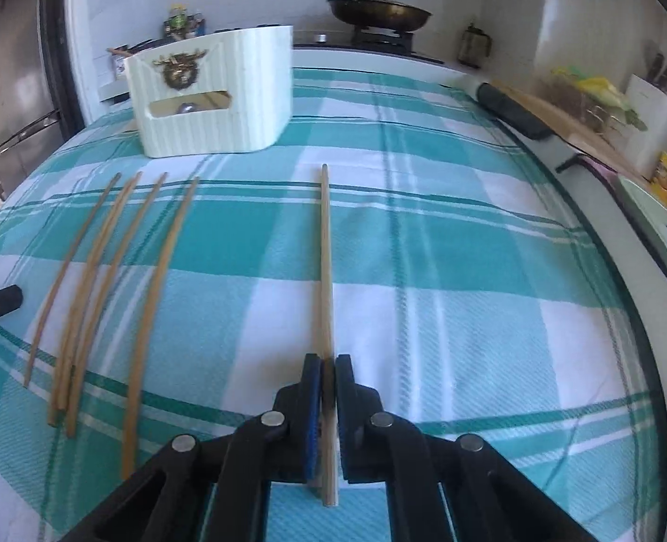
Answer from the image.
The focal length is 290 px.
- viewer distance to the point at (509, 325): 145 millimeters.
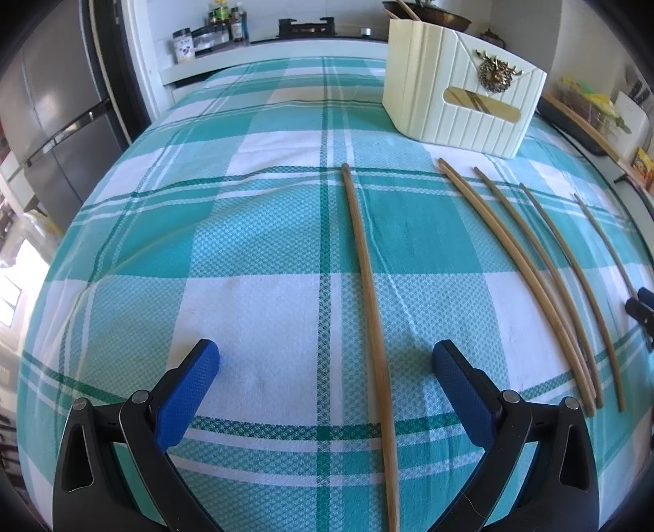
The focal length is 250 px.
- viewer distance to the point at (249, 156): 199 millimeters.
